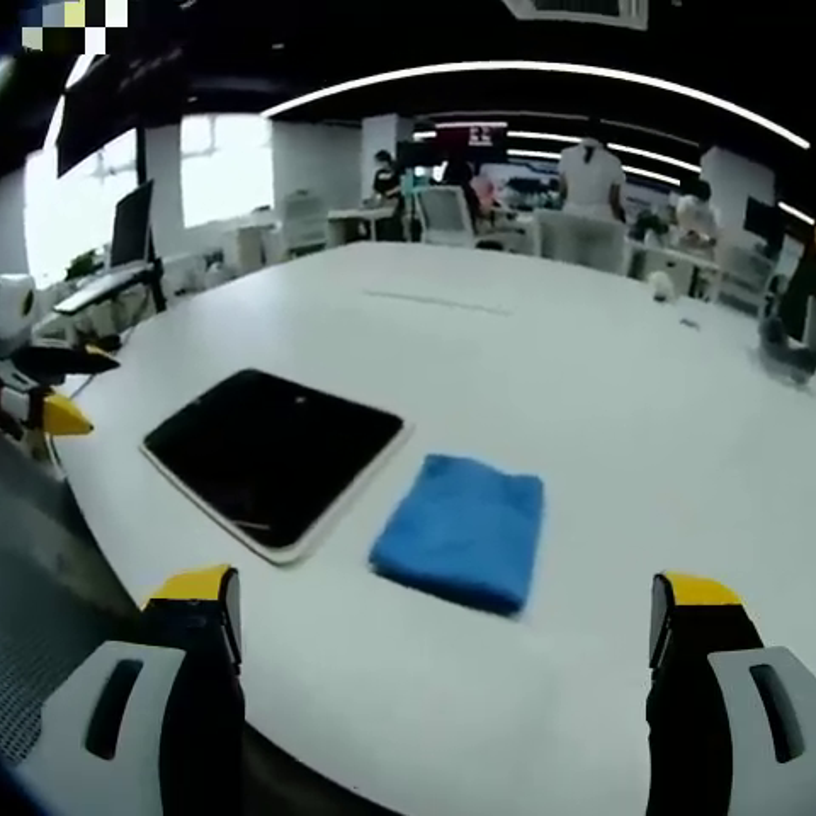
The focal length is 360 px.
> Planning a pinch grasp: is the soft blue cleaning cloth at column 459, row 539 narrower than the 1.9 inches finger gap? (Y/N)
N.
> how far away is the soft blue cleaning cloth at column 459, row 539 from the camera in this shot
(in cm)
Somewhere near 19.6 centimeters.
